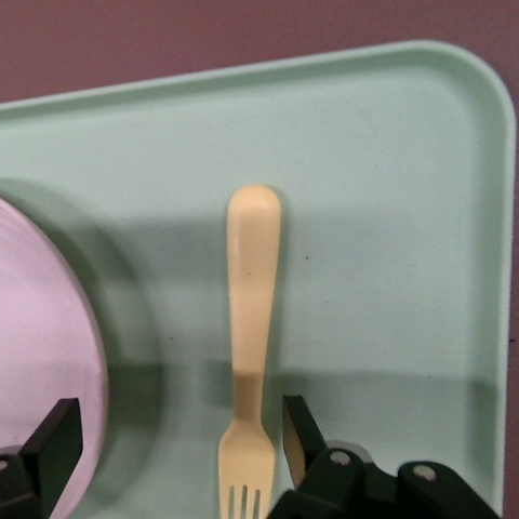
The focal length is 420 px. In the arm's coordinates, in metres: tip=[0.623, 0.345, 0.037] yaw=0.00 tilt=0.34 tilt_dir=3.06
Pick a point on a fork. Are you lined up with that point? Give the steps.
Fork: pixel (252, 314)
Where the gripper would land: (210, 382)
Gap right in the picture ~ 0.022 m
Gap up in the picture ~ 0.035 m
Picture right, in the arm's axes = (cos(yaw), sin(yaw)) = (cos(0.00), sin(0.00)) = (1.000, 0.000)
Picture up, in the arm's axes = (-sin(yaw), cos(yaw)) = (0.000, 1.000)
Move = gap right * picture right + gap up * picture up = 0.022 * (1.000, 0.000) + 0.035 * (0.000, 1.000) = (0.022, 0.035) m
New position = tip + move = (0.623, 0.345) + (0.022, 0.035) = (0.645, 0.380) m
Distance to move = sqrt(0.022**2 + 0.035**2) = 0.041 m
Lined up (within 0.02 m)? 0.041 >= 0.02, so no
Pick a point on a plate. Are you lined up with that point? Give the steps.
Plate: pixel (2, 324)
Where the gripper would land: (210, 382)
Gap right in the picture ~ -0.118 m
Gap up in the picture ~ 0.020 m
Picture right, in the arm's axes = (cos(yaw), sin(yaw)) = (cos(0.00), sin(0.00)) = (1.000, 0.000)
Picture up, in the arm's axes = (-sin(yaw), cos(yaw)) = (0.000, 1.000)
Move = gap right * picture right + gap up * picture up = -0.118 * (1.000, 0.000) + 0.020 * (0.000, 1.000) = (-0.118, 0.020) m
New position = tip + move = (0.623, 0.345) + (-0.118, 0.020) = (0.505, 0.365) m
Distance to move = sqrt((-0.118)**2 + 0.020**2) = 0.120 m
Lined up (within 0.02 m)? 0.120 >= 0.02, so no
